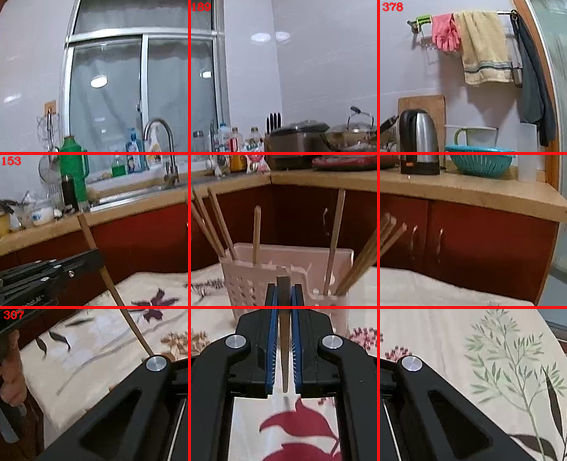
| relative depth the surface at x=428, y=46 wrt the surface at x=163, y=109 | -2.0 ft |
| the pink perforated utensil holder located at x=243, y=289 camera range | 1.2 ft |
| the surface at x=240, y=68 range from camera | 4.9 ft |
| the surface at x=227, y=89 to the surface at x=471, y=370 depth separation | 4.1 ft |
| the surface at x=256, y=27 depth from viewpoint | 4.9 ft |
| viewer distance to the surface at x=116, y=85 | 4.0 ft |
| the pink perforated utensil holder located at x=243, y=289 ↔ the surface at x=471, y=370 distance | 1.2 ft |
